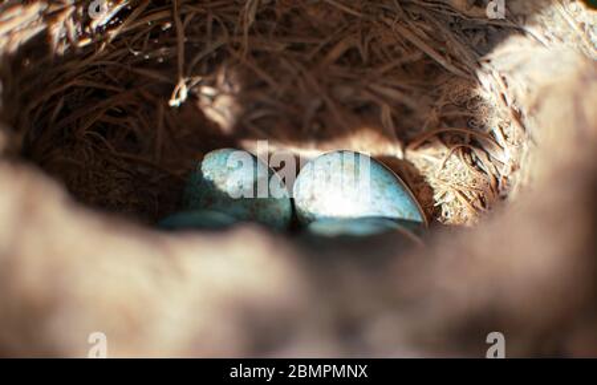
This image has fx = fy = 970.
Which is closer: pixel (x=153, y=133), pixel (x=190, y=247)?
Pixel (x=190, y=247)

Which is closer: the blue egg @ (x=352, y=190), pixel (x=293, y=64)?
The blue egg @ (x=352, y=190)

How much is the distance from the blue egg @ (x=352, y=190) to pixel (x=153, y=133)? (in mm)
Roughly 57 millimeters

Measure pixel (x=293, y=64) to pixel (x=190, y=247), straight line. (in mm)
Roughly 85 millimeters

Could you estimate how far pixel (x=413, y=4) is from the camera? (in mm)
Roughly 218 millimeters

